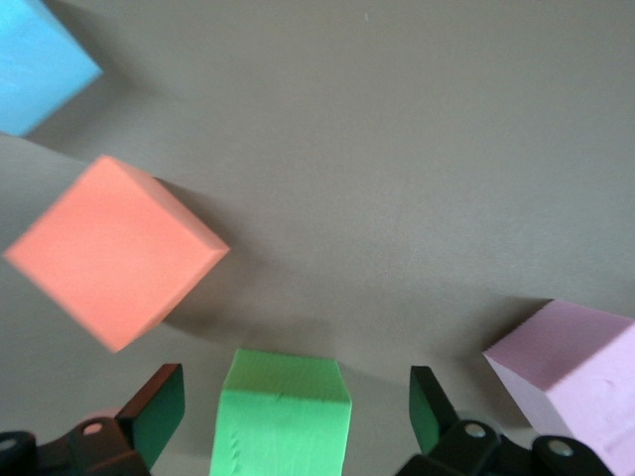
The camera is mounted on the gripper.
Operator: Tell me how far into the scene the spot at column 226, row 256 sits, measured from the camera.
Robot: 22.5 cm.
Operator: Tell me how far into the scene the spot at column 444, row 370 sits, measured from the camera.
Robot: 23.9 cm.
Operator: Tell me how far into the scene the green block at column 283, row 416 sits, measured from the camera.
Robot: 17.1 cm.
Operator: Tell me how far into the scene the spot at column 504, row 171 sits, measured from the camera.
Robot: 23.8 cm.
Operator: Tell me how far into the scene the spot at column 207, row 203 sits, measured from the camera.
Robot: 22.3 cm.
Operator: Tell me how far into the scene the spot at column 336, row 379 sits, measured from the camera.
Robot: 20.3 cm.
